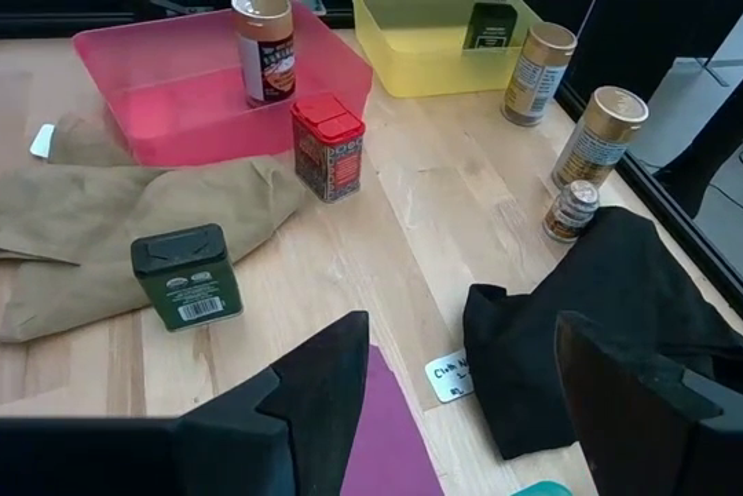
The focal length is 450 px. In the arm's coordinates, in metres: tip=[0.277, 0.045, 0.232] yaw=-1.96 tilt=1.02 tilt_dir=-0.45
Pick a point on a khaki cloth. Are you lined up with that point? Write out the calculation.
Khaki cloth: at (59, 262)
Spot straight below the gripper: below the picture
Gap right in the picture ≈ -0.280 m
Gap up in the picture ≈ 0.156 m
Picture right, in the arm's axes = (cos(yaw), sin(yaw)) = (cos(-1.96), sin(-1.96)) = (-0.379, -0.925)
Picture up, in the arm's axes = (-sin(yaw), cos(yaw)) = (0.925, -0.379)
Move = gap right × picture right + gap up × picture up = -0.280 × (-0.379, -0.925) + 0.156 × (0.925, -0.379) = (0.250, 0.200) m
Goal = tip + move = (0.277, 0.045) + (0.250, 0.200) = (0.527, 0.245) m
Distance to move = √(0.250² + 0.200²) = 0.320 m
Lined up (within 0.02 m)? 0.320 ≥ 0.02, so no
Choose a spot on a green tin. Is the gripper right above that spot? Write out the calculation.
Green tin: at (185, 276)
Spot straight below the gripper: below the picture
Gap right in the picture ≈ -0.156 m
Gap up in the picture ≈ 0.119 m
Picture right, in the arm's axes = (cos(yaw), sin(yaw)) = (cos(-1.96), sin(-1.96)) = (-0.379, -0.925)
Picture up, in the arm's axes = (-sin(yaw), cos(yaw)) = (0.925, -0.379)
Move = gap right × picture right + gap up × picture up = -0.156 × (-0.379, -0.925) + 0.119 × (0.925, -0.379) = (0.169, 0.099) m
Goal = tip + move = (0.277, 0.045) + (0.169, 0.099) = (0.446, 0.144) m
Distance to move = √(0.169² + 0.099²) = 0.196 m
Lined up (within 0.02 m)? 0.196 ≥ 0.02, so no
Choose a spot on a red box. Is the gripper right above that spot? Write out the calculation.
Red box: at (326, 145)
Spot straight below the gripper: below the picture
Gap right in the picture ≈ -0.078 m
Gap up in the picture ≈ 0.262 m
Picture right, in the arm's axes = (cos(yaw), sin(yaw)) = (cos(-1.96), sin(-1.96)) = (-0.379, -0.925)
Picture up, in the arm's axes = (-sin(yaw), cos(yaw)) = (0.925, -0.379)
Move = gap right × picture right + gap up × picture up = -0.078 × (-0.379, -0.925) + 0.262 × (0.925, -0.379) = (0.272, -0.027) m
Goal = tip + move = (0.277, 0.045) + (0.272, -0.027) = (0.549, 0.018) m
Distance to move = √(0.272² + (-0.027)²) = 0.273 m
Lined up (within 0.02 m)? 0.273 ≥ 0.02, so no
